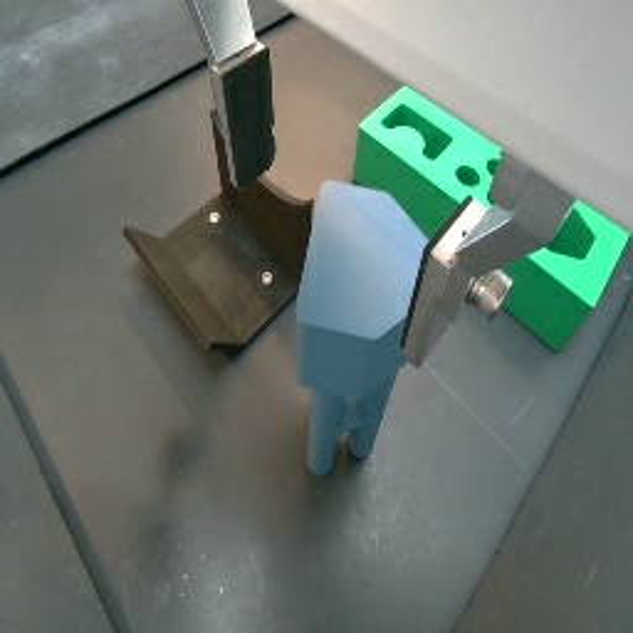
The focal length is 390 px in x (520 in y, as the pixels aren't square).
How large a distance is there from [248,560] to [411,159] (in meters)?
0.281

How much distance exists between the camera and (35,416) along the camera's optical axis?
0.937ft

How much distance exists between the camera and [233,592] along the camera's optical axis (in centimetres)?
24.0

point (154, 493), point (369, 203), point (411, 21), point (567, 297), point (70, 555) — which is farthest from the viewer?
point (567, 297)

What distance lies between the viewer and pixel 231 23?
0.135 m

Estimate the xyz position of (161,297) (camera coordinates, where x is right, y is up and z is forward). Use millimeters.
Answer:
(-128, 12, 336)

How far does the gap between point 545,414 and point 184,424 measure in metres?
0.278

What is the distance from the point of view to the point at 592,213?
0.327 metres

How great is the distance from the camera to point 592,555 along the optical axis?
8.48 inches

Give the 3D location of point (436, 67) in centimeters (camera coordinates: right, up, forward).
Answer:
(2.4, 3.6, 7.4)

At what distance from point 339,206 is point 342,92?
35.2 cm

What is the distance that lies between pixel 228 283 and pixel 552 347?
279mm

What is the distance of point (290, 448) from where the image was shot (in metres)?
0.281

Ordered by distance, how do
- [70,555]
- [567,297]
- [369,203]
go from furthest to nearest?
[567,297] > [70,555] > [369,203]

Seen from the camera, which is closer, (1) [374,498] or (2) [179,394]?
(1) [374,498]

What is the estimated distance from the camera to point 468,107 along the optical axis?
7.2 centimetres

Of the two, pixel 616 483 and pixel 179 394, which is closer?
pixel 616 483

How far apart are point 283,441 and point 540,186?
232 mm

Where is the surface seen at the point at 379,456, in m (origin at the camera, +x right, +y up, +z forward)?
(0.051, -0.077, 0.281)

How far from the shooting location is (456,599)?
242 millimetres

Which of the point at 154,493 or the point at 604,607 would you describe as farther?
the point at 154,493

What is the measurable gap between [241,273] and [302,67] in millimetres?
274

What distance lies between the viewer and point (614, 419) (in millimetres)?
267
